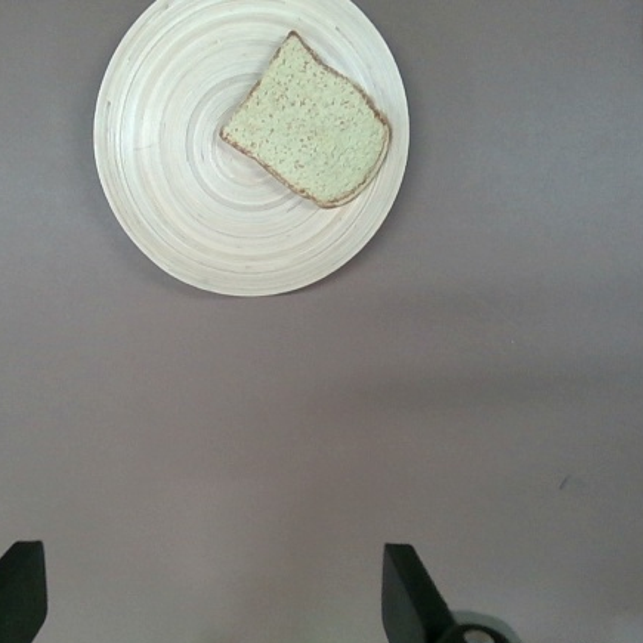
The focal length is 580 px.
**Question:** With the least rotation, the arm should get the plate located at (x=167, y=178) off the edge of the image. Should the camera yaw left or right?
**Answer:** right

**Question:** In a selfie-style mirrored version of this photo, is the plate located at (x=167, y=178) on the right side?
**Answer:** yes

